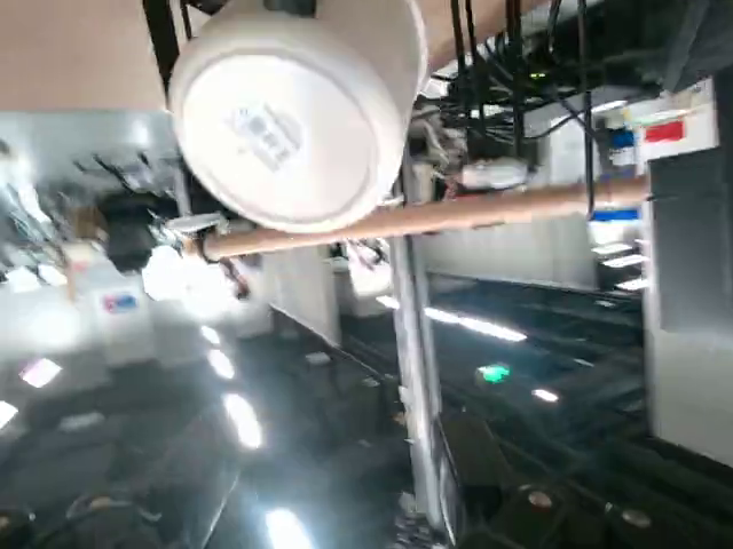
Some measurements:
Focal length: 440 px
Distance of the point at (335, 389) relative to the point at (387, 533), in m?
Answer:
2.35 meters
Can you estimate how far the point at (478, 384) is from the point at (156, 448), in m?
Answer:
3.95 meters
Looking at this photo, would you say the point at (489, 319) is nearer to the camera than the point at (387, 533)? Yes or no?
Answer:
No
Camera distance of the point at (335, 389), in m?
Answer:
5.91 meters
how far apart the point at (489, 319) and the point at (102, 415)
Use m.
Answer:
5.63 meters
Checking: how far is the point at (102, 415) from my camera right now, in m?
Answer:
5.98 meters
